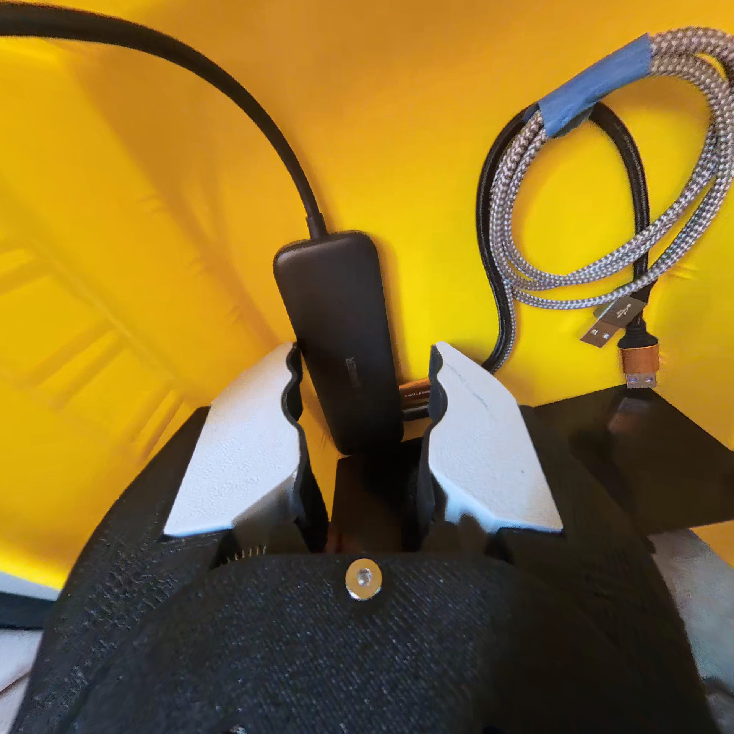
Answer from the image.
Which sits further from the lens, the spot at <388, 293> or the spot at <20, 280>?
(A) the spot at <388, 293> (B) the spot at <20, 280>
Answer:
(A) the spot at <388, 293>
Which sits further from the lens, the spot at <460, 3> or the spot at <413, 251>?
(A) the spot at <460, 3> (B) the spot at <413, 251>
Answer:
(B) the spot at <413, 251>
Which sits further from the lens, the spot at <107, 20> or the spot at <95, 69>?
(A) the spot at <95, 69> (B) the spot at <107, 20>
Answer:
(A) the spot at <95, 69>
the camera and the spot at <133, 260> less than 20 cm apart?
(A) Yes (B) No
Answer:
(A) Yes
